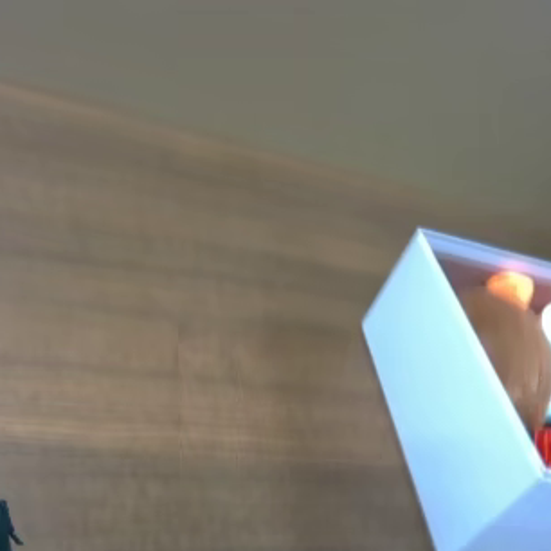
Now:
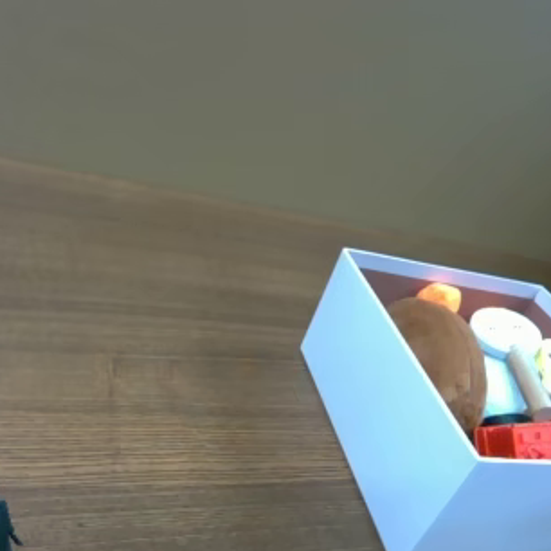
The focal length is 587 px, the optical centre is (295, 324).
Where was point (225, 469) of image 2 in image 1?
[282, 445]
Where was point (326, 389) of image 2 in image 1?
[386, 372]
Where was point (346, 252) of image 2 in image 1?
[420, 233]
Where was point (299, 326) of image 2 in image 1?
[362, 302]
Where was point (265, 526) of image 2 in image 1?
[317, 507]
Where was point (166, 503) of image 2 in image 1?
[224, 475]
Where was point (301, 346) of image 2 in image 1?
[363, 324]
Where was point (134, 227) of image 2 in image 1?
[202, 187]
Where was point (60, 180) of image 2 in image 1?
[132, 133]
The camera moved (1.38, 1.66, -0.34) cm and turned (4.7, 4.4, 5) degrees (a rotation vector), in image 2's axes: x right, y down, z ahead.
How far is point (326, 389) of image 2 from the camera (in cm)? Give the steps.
In image 1: (386, 372)
Lens distortion: small
Corrected for the turn = (386, 372) rotated by (-4.7, -4.4, -5) degrees = (347, 414)
Shift in y = 414 - 389 = 25 px
Pixels from centre = 414 - 324 = 90 px
Depth = (focal length * move down - pixels from centre * move ahead) / shift = (587 * 1.66 - 90 * (-0.34)) / 25 = (974.42 - (-30.6)) / 25 = 1005.02 / 25 = 40.2 cm
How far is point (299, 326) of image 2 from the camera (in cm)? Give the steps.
In image 1: (362, 302)
Lens distortion: small
Corrected for the turn = (362, 302) rotated by (-4.7, -4.4, -5) degrees = (317, 346)
Shift in y = 346 - 326 = 20 px
Pixels from centre = 346 - 324 = 22 px
Depth = (focal length * move down - pixels from centre * move ahead) / shift = (587 * 1.66 - 22 * (-0.34)) / 20 = (974.42 - (-7.48)) / 20 = 981.9 / 20 = 49.1 cm
